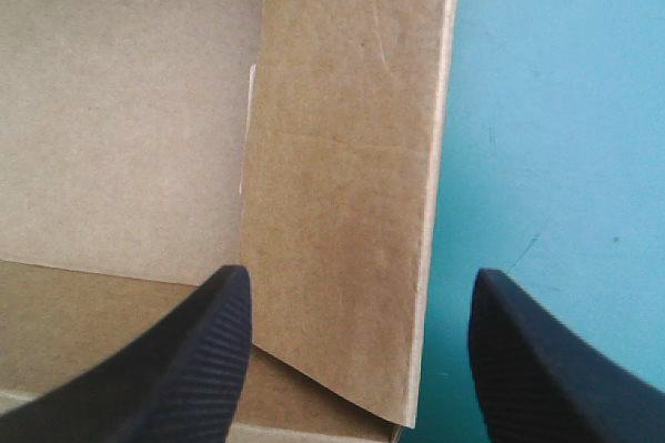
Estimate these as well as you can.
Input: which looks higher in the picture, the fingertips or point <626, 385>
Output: The fingertips
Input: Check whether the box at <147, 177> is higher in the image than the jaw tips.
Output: Yes
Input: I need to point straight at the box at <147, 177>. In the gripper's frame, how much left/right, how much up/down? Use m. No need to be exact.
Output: 0.10 m to the left; 0.03 m down
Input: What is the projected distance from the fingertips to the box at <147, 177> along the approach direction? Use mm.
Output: Around 141 mm
